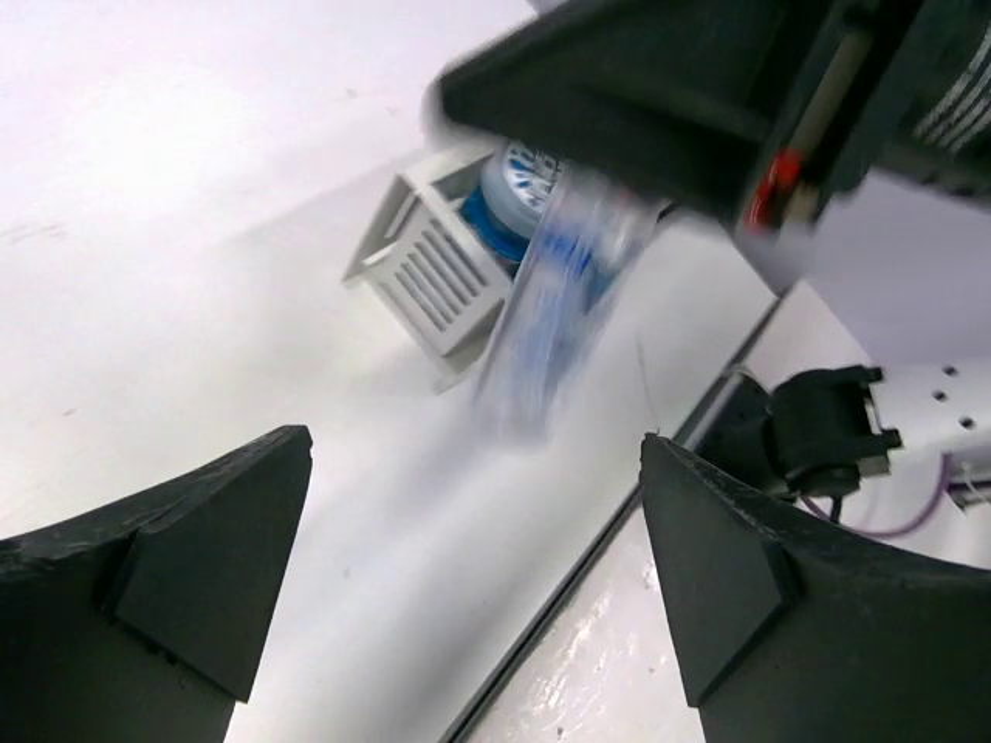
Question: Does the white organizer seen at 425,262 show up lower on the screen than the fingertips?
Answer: no

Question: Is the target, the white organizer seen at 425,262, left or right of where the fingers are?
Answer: left

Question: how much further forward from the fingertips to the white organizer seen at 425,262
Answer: roughly 211 millimetres

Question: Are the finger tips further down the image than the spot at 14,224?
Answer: yes

